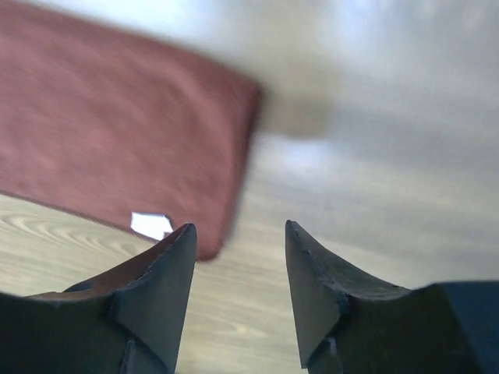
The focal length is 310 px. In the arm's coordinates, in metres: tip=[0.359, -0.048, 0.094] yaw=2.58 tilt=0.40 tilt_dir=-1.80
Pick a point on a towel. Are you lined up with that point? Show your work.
Towel: pixel (117, 132)
Going straight down, the gripper lands at: (256, 171)
Offset right in the picture ~ -0.095 m
Offset up in the picture ~ 0.024 m
Picture right, in the arm's axes = (cos(yaw), sin(yaw)) = (cos(2.58), sin(2.58)) = (-0.846, 0.533)
Picture up, in the arm's axes = (-sin(yaw), cos(yaw)) = (-0.533, -0.846)
Move = offset right * picture right + offset up * picture up = -0.095 * (-0.846, 0.533) + 0.024 * (-0.533, -0.846) = (0.068, -0.071) m
Goal = tip + move = (0.359, -0.048) + (0.068, -0.071) = (0.427, -0.119) m
Distance to move = sqrt(0.068**2 + (-0.071)**2) = 0.098 m
Lined up (within 0.02 m)? 0.098 >= 0.02, so no
